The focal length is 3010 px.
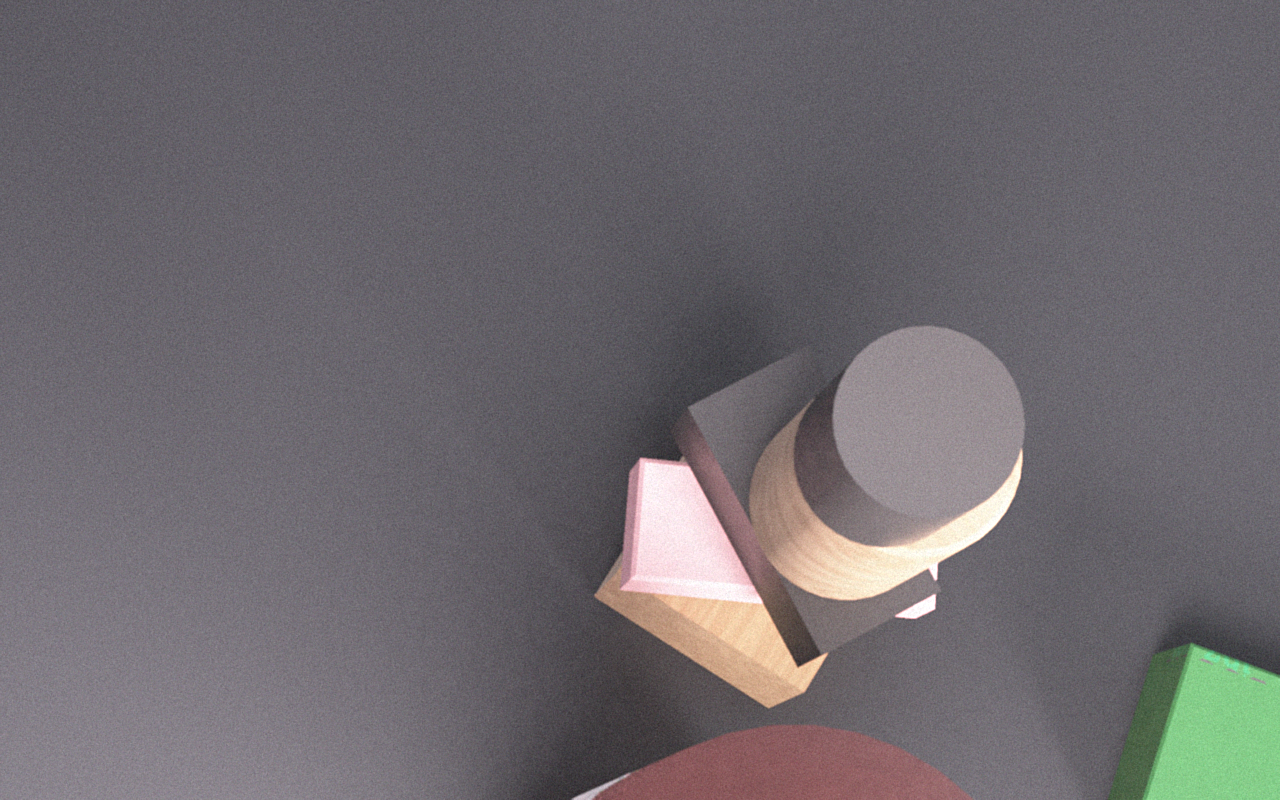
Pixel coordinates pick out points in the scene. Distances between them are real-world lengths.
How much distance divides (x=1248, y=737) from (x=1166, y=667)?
29 millimetres

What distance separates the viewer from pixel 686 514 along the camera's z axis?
2.236 ft

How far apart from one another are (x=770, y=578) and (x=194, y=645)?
0.525 ft

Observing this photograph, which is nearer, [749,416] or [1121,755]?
[749,416]

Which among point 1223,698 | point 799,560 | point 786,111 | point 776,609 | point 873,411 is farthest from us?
point 786,111

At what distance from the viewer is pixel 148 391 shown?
2.451 ft

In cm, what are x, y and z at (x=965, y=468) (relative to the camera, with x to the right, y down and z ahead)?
(5.8, 1.2, 53.6)

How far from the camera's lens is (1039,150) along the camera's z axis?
786mm

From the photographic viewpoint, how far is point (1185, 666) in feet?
2.40

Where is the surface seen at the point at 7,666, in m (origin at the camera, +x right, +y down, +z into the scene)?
(-0.154, 0.065, 0.731)

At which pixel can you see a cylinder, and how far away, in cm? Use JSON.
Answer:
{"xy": [909, 437], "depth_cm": 53.6}

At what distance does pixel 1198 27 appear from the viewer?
79.7 centimetres

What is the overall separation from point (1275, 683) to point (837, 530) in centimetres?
20.5

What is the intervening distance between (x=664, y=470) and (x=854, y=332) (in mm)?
107

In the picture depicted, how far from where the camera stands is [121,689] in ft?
2.41

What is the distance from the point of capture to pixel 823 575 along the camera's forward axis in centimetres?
62.4

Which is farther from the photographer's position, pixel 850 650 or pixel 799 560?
pixel 850 650

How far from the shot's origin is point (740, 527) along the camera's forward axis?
663mm
